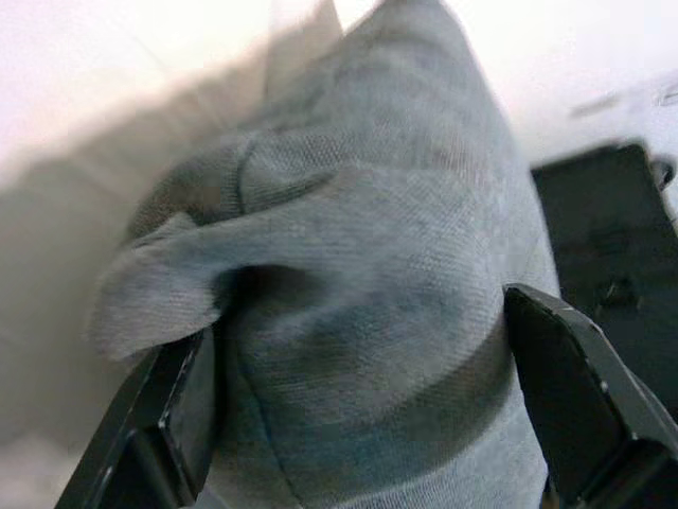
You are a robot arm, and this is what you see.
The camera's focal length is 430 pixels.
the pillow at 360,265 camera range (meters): 0.077
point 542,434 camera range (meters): 0.084
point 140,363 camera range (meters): 0.076
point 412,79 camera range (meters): 0.134
